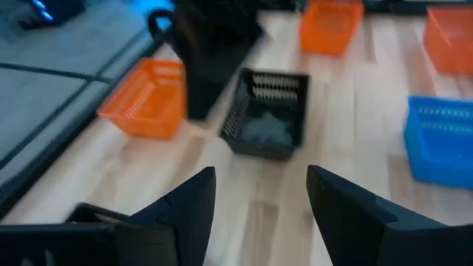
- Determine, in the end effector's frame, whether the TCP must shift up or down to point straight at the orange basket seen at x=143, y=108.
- down
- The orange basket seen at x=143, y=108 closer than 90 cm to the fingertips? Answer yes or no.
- yes
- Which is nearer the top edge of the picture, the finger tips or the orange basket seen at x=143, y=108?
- the orange basket seen at x=143, y=108
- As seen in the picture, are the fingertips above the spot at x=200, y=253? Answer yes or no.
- yes
